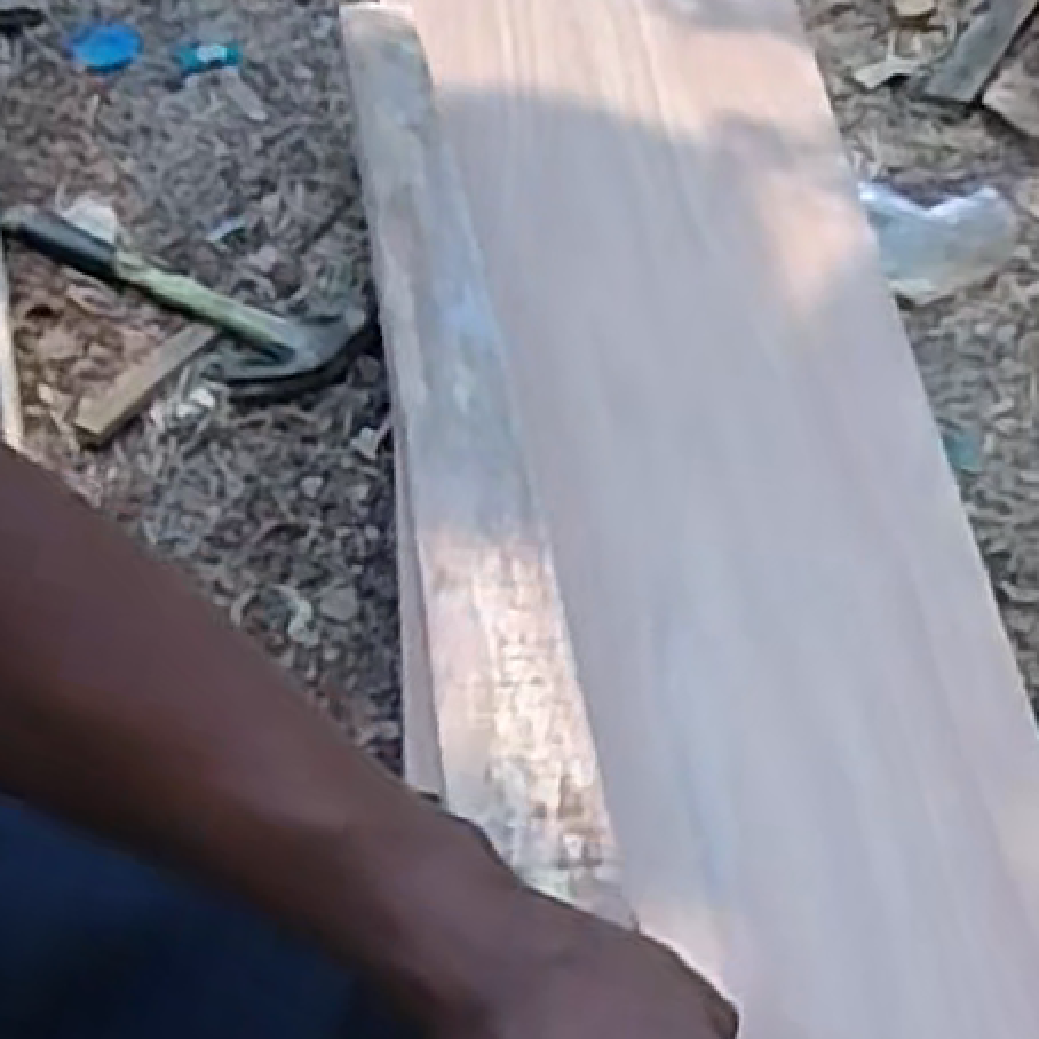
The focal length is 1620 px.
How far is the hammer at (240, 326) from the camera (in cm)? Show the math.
Opposite edges: (4, 229), (364, 344)
Real span across the line of sight ~ 25.6 cm
Span in the image = sqrt((364 - 4)**2 + (344 - 229)**2) = 378 px
Distance from the camera = focal length * real span / span in the image = 1620 * 25.6 / 378 = 109.7 cm
